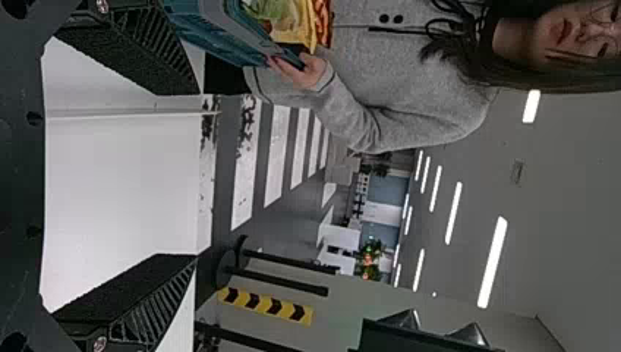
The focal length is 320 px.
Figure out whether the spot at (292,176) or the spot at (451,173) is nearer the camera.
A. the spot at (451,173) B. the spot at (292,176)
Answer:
B
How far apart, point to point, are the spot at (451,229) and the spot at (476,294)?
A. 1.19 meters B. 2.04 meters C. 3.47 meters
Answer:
B
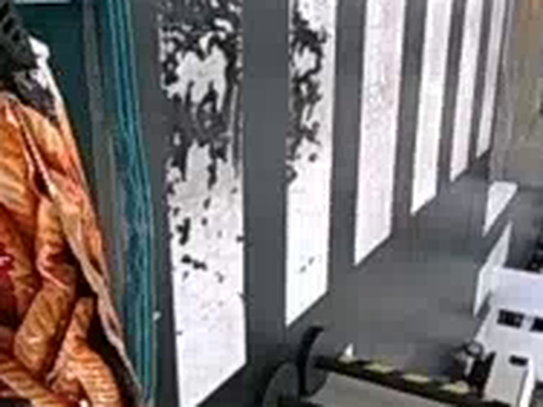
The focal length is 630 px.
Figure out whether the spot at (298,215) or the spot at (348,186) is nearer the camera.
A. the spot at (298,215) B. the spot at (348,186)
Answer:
A
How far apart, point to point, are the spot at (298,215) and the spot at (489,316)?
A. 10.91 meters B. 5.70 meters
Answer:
B
